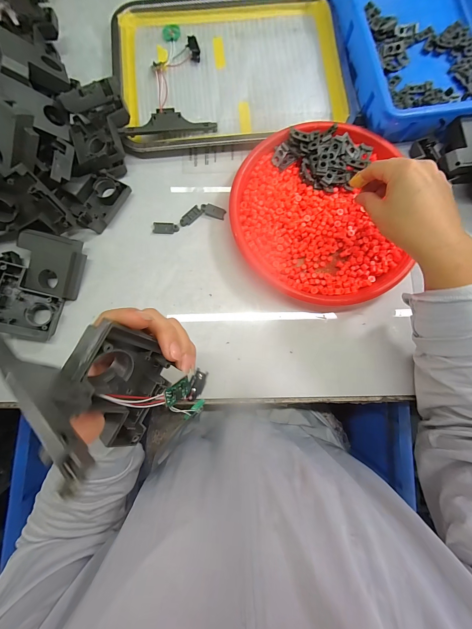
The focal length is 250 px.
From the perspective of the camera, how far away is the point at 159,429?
1.500ft

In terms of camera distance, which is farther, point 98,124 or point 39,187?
point 98,124

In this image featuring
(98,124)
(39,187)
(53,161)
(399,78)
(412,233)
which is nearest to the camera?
(412,233)

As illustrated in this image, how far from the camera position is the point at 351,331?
1.115 ft

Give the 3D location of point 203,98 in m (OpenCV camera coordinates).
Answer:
(-0.050, -0.332, 0.389)

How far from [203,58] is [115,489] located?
2.012ft

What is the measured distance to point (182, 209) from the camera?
14.10 inches

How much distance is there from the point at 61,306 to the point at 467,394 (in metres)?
0.470

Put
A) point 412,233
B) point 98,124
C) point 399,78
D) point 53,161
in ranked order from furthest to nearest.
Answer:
point 399,78 → point 98,124 → point 53,161 → point 412,233

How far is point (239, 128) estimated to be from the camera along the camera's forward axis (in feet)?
1.257

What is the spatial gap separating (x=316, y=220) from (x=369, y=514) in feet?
1.044

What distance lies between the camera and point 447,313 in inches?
9.59

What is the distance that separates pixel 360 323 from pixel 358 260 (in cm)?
8.5

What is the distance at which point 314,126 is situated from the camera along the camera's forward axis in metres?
0.349

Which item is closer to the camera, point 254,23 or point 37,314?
point 37,314

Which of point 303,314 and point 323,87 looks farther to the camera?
point 323,87

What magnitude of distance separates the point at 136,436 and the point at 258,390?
0.168 meters

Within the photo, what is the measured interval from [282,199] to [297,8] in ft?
1.172

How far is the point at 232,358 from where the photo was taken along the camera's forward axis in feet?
1.091

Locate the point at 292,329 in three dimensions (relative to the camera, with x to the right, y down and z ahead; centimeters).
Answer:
(7.5, 2.0, 33.6)

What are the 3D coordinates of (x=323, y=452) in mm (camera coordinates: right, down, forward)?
(94, 149, 273)

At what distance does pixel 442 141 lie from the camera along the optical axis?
380 millimetres

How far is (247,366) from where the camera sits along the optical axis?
0.332 metres
